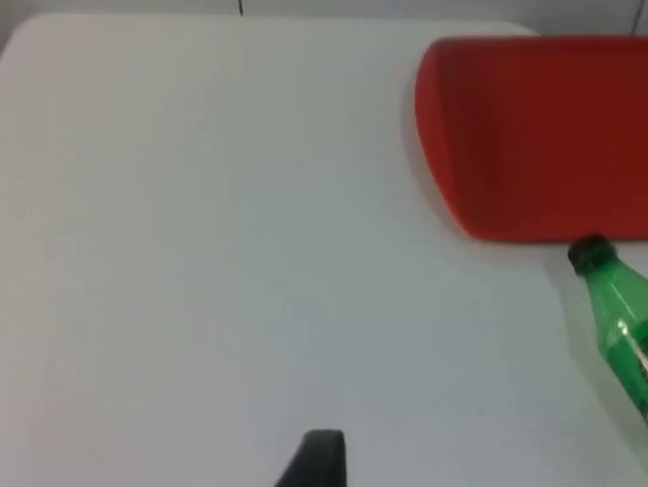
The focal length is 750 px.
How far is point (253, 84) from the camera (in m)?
0.686
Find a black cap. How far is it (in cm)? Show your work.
Pixel: (590, 252)
Opposite edges: (570, 262), (610, 243)
Apparent span = √((610 − 570)² + (262 − 243)²) = 44 px
True span ≈ 3.0 cm
Distance = focal length × true span ÷ apparent span = 750 × 3.0 ÷ 44 = 51.1 cm
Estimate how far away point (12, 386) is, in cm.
48.0
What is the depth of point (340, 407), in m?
0.480
